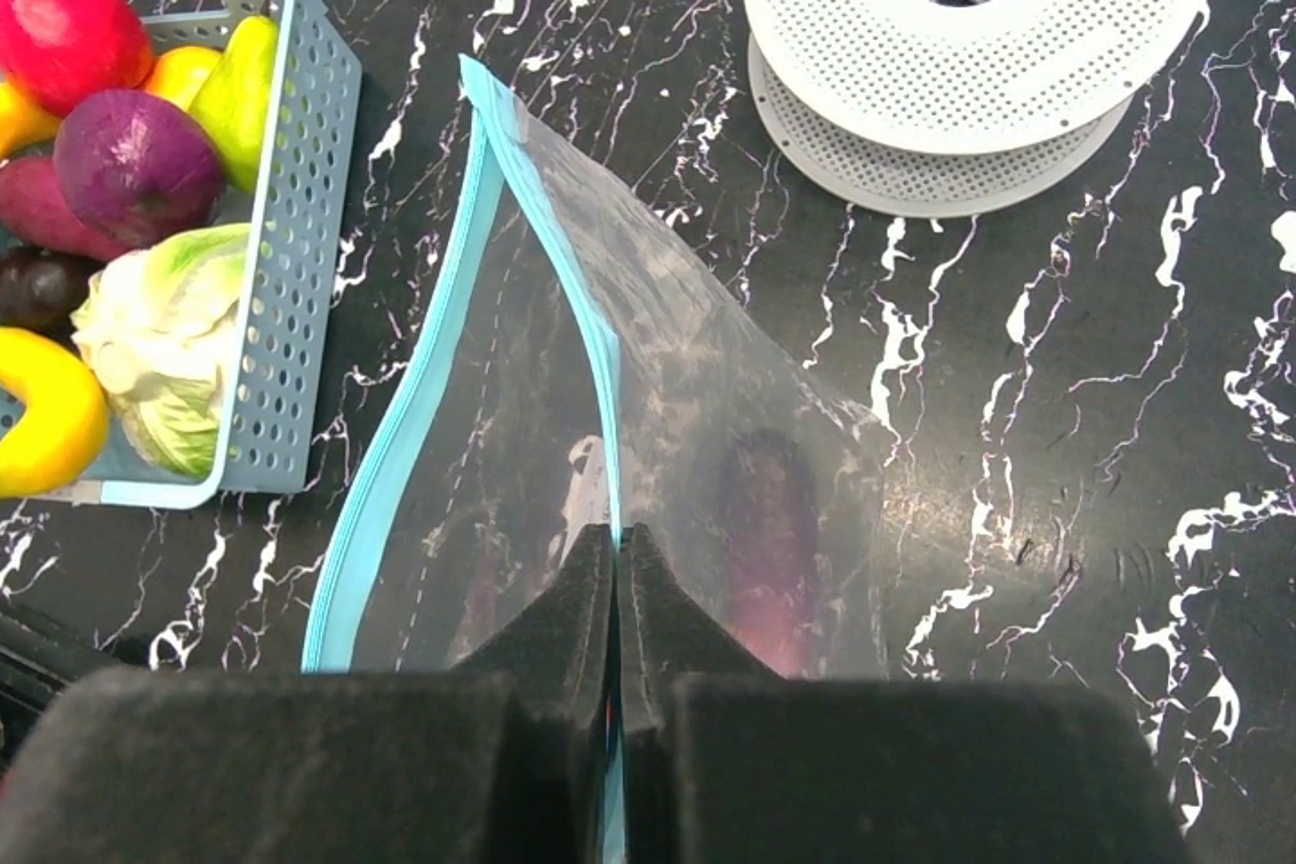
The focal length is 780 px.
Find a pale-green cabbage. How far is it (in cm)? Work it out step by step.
Location: (168, 351)
Endpoints: (136, 450), (167, 240)
Span in pixels = √((167 − 136)² + (450 − 240)²) = 212 px
Real span ≈ 11.0 cm
Distance = focal length × real span ÷ span in pixels = 780 × 11.0 ÷ 212 = 40.5 cm
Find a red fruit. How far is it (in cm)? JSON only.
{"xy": [62, 40], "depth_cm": 39.8}
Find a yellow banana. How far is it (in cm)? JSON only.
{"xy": [35, 423], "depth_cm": 36.2}
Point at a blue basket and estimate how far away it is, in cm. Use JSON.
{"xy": [283, 270], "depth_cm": 40.7}
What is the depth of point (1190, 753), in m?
0.339
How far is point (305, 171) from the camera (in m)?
0.421
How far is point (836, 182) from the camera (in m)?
0.409
